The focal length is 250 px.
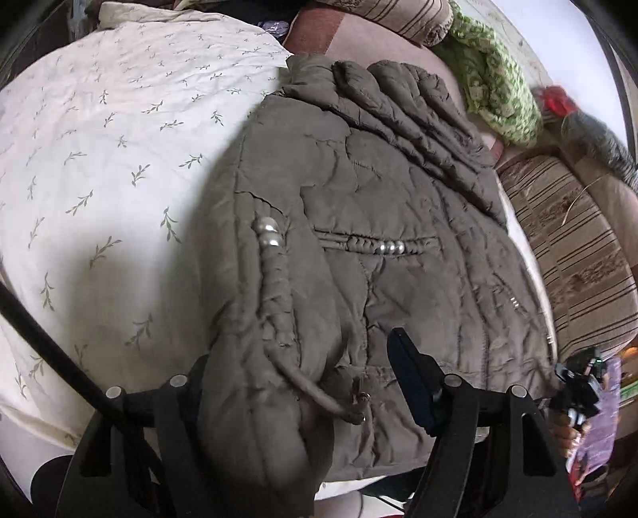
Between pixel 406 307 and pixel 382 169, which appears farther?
pixel 382 169

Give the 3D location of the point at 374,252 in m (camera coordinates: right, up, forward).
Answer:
(0.042, 0.011, 0.182)

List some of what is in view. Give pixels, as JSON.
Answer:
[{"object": "bed sheet", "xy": [99, 159]}]

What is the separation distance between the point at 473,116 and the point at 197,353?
85.6 centimetres

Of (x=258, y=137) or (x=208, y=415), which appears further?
(x=258, y=137)

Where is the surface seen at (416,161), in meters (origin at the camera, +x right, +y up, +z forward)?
(0.139, 0.150, 0.307)

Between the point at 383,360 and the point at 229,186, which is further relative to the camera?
the point at 383,360

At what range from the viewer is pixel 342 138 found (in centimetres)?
23.4

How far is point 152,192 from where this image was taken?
0.468ft

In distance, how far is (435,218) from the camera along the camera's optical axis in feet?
0.799

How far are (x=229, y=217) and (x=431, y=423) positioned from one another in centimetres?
11.3

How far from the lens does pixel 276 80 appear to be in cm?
30.5

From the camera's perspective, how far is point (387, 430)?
12.2 cm

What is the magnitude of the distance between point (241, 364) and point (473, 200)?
42.6cm

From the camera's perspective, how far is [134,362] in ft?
0.322

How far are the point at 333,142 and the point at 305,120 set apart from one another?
0.038m

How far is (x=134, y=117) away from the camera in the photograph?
0.515ft

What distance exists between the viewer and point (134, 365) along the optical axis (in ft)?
0.320
